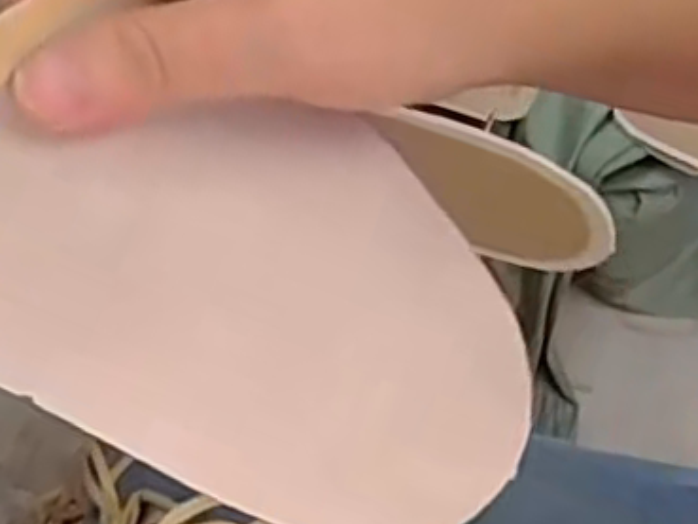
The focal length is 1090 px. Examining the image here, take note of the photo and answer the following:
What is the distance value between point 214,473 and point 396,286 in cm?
5.4

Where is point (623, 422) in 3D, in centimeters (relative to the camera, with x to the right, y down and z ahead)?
(27.5, 16.1, 110.0)

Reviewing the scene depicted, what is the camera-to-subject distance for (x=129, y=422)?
0.201 meters

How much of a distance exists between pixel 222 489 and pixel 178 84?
0.075m

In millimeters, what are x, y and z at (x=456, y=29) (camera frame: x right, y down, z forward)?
(21, -45, 210)

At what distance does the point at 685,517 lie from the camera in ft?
1.518

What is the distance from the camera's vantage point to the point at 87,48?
197 millimetres

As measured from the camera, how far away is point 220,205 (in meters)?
0.214

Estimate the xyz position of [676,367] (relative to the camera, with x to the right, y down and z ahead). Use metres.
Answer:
(0.338, 0.109, 1.131)

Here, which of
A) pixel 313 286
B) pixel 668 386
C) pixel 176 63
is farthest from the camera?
pixel 668 386

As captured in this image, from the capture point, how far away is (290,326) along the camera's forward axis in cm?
21.4

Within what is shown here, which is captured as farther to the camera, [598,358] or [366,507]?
[598,358]

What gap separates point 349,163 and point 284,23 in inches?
1.69

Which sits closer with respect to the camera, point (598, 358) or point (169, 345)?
point (169, 345)

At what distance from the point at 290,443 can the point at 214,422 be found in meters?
0.015

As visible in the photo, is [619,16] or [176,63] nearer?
[176,63]

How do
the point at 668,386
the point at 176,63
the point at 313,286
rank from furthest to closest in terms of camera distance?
1. the point at 668,386
2. the point at 313,286
3. the point at 176,63

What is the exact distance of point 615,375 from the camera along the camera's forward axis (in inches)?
44.13

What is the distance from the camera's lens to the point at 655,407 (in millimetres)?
1111

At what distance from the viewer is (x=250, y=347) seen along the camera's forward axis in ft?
0.690

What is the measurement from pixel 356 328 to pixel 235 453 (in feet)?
0.115

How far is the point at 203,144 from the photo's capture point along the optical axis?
21.4cm

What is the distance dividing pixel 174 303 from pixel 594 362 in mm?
966
